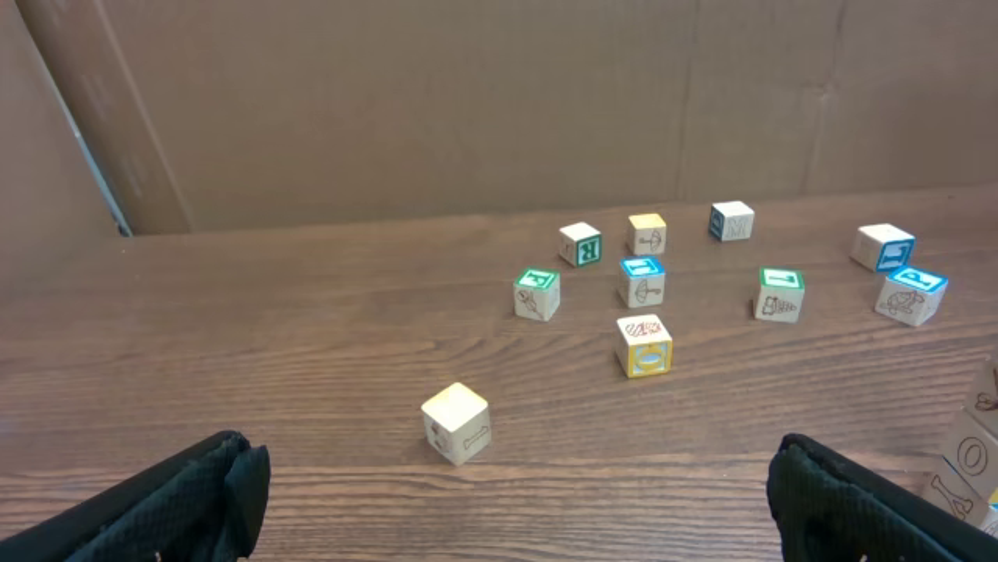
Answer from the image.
What depth does the camera see the green-faced cube @ (782,281) at?
a) 23.0 inches b) 15.1 inches
Answer:
b
What depth does the camera see the blue-faced cube @ (913,291) at?
a) 30.3 inches b) 3.3 inches c) 6.9 inches d) 14.5 inches
Answer:
d
What depth does the camera see the cream cube @ (456,411) at?
a) 19.9 inches b) 11.7 inches
Answer:
b
How far is the green-faced cube @ (782,281) laterally from where the fingertips are?
a) left 8.5 inches b) right 8.5 inches
Answer:
b
Determine the left-right offset of the blue-faced cube @ (913,291) from the fingertips.
a) right 11.9 inches b) left 11.9 inches
Answer:
a
Determine the left-right offset of the cream cube @ (456,411) from the fingertips.
a) left 1.0 inches b) right 1.0 inches
Answer:
a
